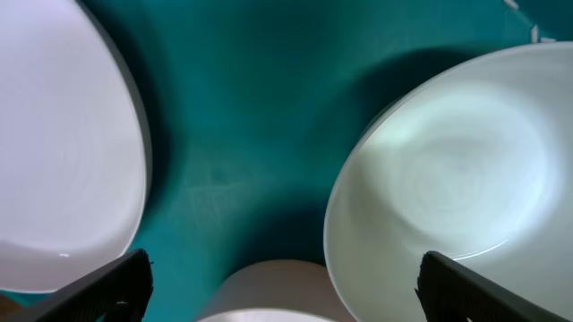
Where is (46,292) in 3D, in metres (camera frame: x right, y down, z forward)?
(-0.141, 0.079, 0.171)

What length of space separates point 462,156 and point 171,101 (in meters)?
0.14

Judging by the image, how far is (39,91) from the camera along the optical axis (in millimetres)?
142

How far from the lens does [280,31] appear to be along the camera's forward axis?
12.6cm

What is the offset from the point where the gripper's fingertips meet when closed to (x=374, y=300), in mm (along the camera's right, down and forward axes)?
(39, 26, 30)

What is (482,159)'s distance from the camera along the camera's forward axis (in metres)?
0.13

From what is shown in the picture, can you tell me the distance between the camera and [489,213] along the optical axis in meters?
0.14

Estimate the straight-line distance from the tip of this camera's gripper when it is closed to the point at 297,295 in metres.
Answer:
0.04

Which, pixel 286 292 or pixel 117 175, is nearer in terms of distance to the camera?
pixel 286 292

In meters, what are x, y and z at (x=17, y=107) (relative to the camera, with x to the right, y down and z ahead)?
(-0.136, -0.027, 0.147)

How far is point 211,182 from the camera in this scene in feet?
0.51

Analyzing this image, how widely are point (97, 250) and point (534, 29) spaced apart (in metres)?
0.24

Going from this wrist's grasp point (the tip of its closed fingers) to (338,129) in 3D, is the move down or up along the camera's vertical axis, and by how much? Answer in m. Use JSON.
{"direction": "up", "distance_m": 0.049}

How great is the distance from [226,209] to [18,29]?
0.420 ft

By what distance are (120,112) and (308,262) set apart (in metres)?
0.13

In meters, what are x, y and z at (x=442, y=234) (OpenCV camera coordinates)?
(0.082, 0.039, 0.149)

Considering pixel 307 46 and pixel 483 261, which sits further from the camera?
pixel 483 261

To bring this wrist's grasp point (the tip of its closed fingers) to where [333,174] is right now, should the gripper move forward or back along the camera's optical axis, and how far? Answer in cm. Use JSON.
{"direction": "forward", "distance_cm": 5.0}

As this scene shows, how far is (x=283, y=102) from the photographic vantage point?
13.6 cm

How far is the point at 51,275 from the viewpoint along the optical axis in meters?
0.17

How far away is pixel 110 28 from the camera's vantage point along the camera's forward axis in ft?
0.44

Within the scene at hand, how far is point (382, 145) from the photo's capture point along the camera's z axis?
13.6 centimetres

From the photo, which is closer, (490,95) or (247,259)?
(490,95)

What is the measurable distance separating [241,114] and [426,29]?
0.289 ft

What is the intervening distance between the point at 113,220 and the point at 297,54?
13.5cm
